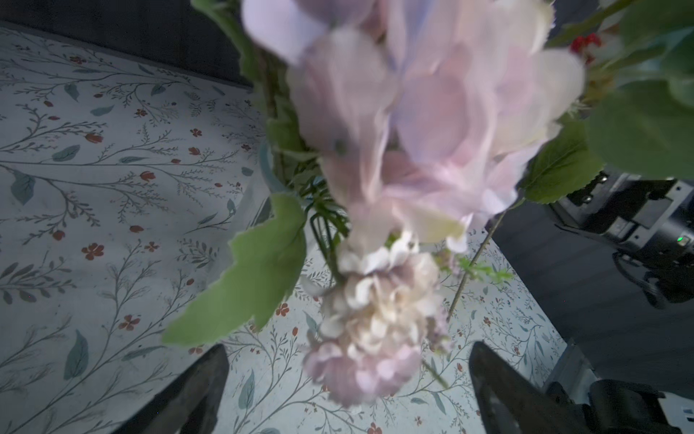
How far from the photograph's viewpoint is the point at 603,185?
23.4 centimetres

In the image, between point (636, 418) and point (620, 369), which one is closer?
point (636, 418)

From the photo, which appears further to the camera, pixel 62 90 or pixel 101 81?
pixel 101 81

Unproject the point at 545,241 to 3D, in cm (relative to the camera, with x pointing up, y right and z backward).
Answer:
(-6.1, 53.3, -65.3)

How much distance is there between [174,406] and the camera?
68 millimetres

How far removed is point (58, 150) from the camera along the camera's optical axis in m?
0.275

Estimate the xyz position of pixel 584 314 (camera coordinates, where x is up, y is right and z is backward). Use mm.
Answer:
(-224, 585, -601)

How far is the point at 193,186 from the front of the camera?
33.4 cm

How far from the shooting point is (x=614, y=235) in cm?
21.9

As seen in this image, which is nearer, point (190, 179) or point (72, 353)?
point (72, 353)

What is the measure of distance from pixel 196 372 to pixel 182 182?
0.319m

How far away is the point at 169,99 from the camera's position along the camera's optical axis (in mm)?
394

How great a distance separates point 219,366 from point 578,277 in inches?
32.09

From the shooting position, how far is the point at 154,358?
0.223 metres

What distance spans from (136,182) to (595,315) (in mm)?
944

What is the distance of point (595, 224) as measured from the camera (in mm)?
232

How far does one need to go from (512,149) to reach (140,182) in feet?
1.258
